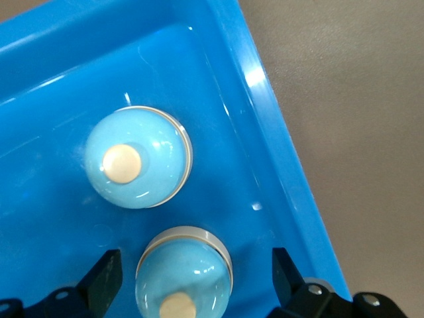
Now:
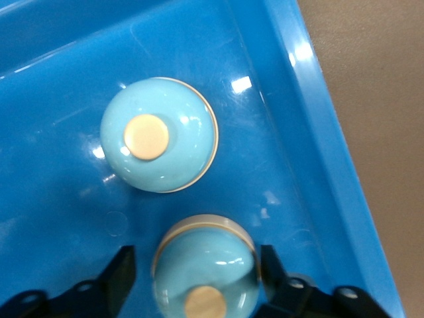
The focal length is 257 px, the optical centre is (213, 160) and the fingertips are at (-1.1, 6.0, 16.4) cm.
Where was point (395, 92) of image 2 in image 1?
[351, 114]
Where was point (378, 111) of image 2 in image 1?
[337, 131]
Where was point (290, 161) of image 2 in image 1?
[257, 175]
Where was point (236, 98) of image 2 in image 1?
[208, 120]
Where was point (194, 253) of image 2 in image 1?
[170, 263]
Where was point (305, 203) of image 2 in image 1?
[272, 211]
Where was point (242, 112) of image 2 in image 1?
[213, 133]
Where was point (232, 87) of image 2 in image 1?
[204, 111]
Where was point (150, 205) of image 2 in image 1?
[134, 217]
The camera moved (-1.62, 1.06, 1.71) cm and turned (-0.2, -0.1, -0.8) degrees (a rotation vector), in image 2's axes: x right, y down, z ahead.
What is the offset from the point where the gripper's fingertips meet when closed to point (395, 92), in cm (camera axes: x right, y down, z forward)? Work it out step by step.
Match in image 1: (351, 114)
Lens distortion: small
With the camera's turn undone = (351, 114) rotated by (0.2, 0.1, 0.8) degrees = (352, 115)
Shift in x = 352 - 395 = -43 px
Pixels from centre = 352 - 213 = 139 px
Depth = (focal length * move right - pixels from centre * move ahead) / shift = (257 * (-1.62) - 139 * 1.71) / (-43) = (-416.34 - 237.69) / (-43) = -654.03 / (-43) = 15.2 cm
Right of the camera ~ 10.9 cm
Down from the camera ~ -4.1 cm
Offset = (right, down, depth) - fingertips = (10.9, -4.1, 15.2) - (-1.1, 6.0, 16.4) = (12.0, -10.1, -1.2) cm
Between the fingers? no
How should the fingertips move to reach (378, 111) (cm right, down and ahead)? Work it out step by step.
Match in image 1: (337, 131)
Lens distortion: small
With the camera's turn undone = (337, 131) rotated by (0.2, 0.1, 0.8) degrees = (338, 132)
Shift in x = 338 - 378 = -40 px
Pixels from centre = 338 - 213 = 125 px
Depth = (focal length * move right - pixels from centre * move ahead) / shift = (257 * (-1.62) - 125 * 1.71) / (-40) = (-416.34 - 213.75) / (-40) = -630.09 / (-40) = 15.8 cm
Right of the camera ~ 10.3 cm
Down from the camera ~ -3.0 cm
Offset = (right, down, depth) - fingertips = (10.3, -3.0, 15.8) - (-1.1, 6.0, 16.4) = (11.4, -9.0, -0.6) cm
Between the fingers? no
